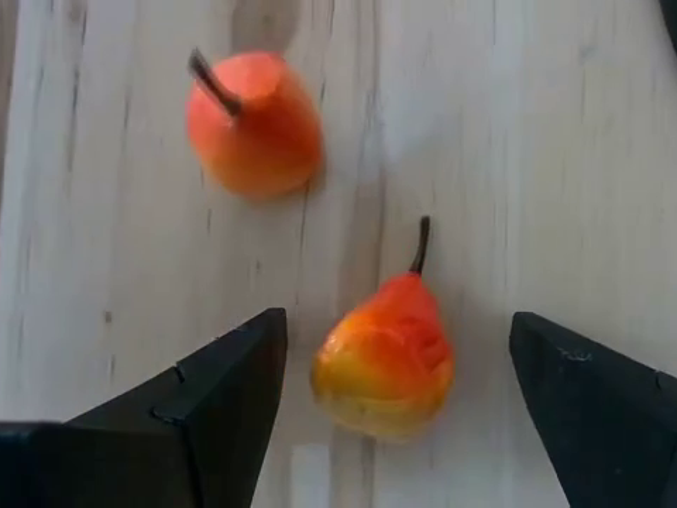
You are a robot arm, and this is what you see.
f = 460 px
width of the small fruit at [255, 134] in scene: 27 mm
